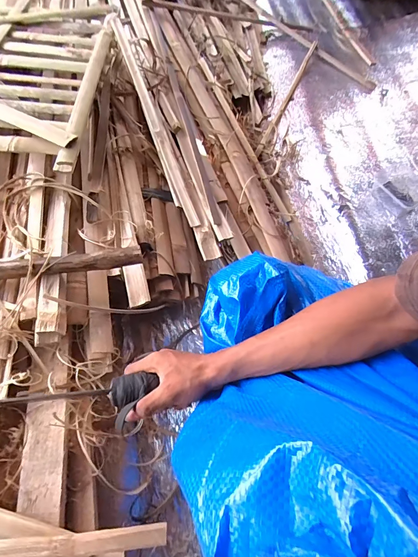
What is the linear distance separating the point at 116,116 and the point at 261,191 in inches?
13.40

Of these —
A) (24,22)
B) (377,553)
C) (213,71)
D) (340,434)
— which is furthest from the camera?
(213,71)

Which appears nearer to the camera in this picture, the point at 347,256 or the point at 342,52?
the point at 347,256

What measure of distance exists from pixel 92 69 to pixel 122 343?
0.519 metres

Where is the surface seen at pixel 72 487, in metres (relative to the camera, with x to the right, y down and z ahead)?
(-0.175, 0.269, 0.420)

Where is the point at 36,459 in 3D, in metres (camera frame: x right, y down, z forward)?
(-0.217, 0.229, 0.411)

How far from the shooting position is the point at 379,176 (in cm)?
72.7

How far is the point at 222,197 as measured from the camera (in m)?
0.639

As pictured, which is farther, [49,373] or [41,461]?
[49,373]

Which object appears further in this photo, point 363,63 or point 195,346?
point 363,63

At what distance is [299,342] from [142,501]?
34.7 cm

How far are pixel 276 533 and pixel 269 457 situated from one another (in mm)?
35

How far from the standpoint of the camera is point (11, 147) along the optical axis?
525 millimetres

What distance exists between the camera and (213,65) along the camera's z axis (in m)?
0.833

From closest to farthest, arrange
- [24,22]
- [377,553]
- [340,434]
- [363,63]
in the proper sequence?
[377,553] < [340,434] < [24,22] < [363,63]

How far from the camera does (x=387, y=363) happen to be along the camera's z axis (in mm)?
361

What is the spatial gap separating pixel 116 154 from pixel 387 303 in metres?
0.540

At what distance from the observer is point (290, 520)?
0.177 metres

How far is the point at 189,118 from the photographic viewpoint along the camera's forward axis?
71.2cm

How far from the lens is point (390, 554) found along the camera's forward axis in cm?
13.8

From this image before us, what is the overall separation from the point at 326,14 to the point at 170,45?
1.812 ft

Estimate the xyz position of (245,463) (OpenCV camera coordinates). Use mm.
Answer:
(22, 114, 202)

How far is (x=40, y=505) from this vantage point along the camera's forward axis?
0.389 m
